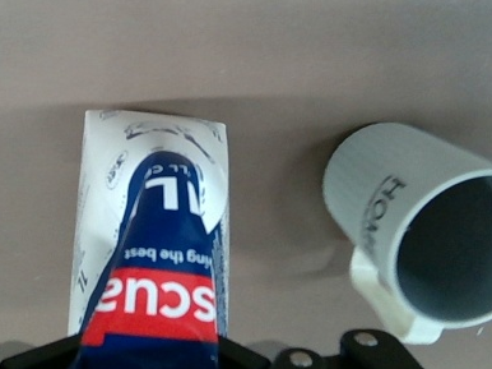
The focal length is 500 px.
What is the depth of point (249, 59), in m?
0.29
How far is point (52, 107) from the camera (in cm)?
28.8
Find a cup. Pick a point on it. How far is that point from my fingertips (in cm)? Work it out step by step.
Where the fingertips would meet: at (152, 330), depth ≈ 16.4 cm
Cup: at (455, 245), depth ≈ 28.4 cm
Ahead = object depth - fingertip depth = 28.4 - 16.4 = 12.0 cm
Right of the fingertips ≈ 16.8 cm
Down from the fingertips ≈ -0.3 cm
Straight-line distance = √(ahead² + right² + down²) = √(12.0² + 16.8² + (-0.3)²) = 20.6 cm
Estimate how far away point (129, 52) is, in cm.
28.2
